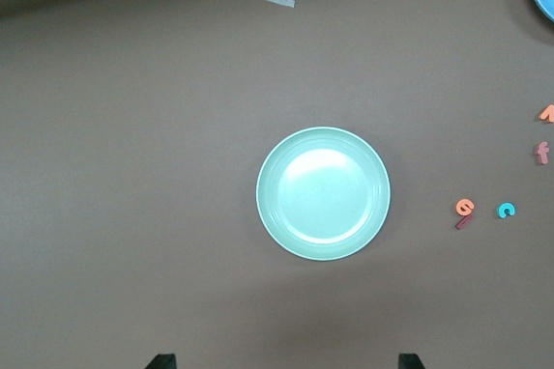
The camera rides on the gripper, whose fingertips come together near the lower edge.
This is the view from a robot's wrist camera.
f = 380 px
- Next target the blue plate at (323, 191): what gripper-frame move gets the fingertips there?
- right by 2.6 cm, then up by 7.0 cm, then forward by 41.8 cm
